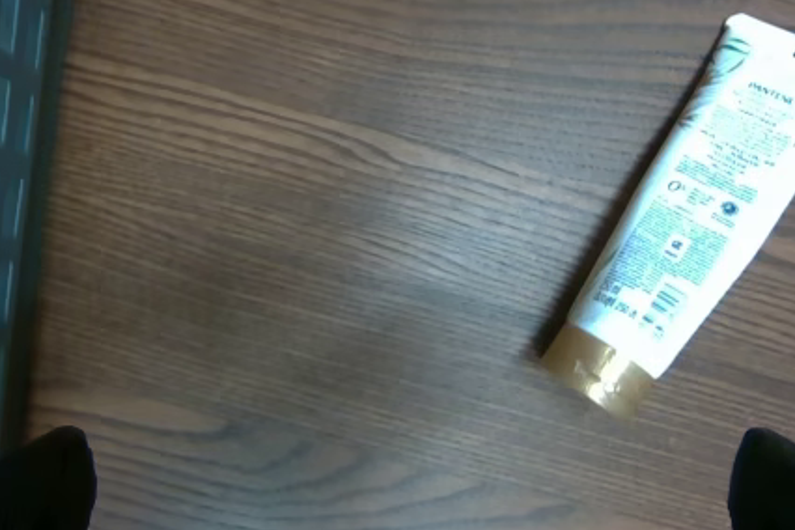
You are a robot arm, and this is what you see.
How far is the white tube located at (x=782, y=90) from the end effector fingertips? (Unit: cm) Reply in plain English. The white tube located at (x=782, y=90) sits 28.8 cm from the gripper's fingertips.
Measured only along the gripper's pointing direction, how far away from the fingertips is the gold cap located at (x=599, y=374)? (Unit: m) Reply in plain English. The forward offset of the gold cap located at (x=599, y=374) from the gripper's fingertips along the approach axis is 0.147 m.
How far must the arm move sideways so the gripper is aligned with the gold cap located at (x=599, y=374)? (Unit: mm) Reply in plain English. In the left-right direction, the gold cap located at (x=599, y=374) is displaced from the claw by 89 mm to the right.
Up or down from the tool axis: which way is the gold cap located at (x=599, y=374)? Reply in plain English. In the gripper's frame, pointing straight at the gold cap located at (x=599, y=374) requires the gripper to move down.
